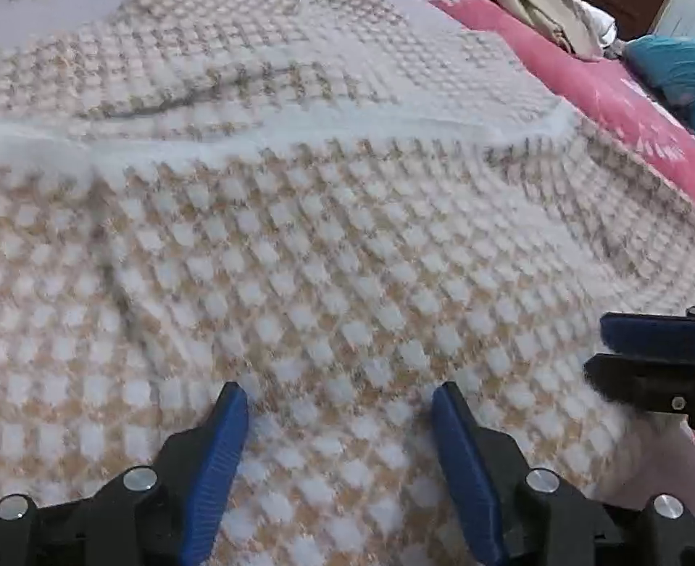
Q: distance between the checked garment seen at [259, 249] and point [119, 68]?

138 millimeters

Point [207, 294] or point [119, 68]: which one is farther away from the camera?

point [119, 68]

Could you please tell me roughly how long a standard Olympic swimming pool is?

50 metres

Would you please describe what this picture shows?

A brown and white checked cloth is spread out in front of black gripper fingers with blue pads, with pink fabric and other cloth-like items in the background.

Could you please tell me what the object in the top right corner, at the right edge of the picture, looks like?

A teal, fabric-like item

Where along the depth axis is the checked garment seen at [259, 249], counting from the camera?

136 millimeters

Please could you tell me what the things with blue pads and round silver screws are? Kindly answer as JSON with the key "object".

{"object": "gripper fingers"}

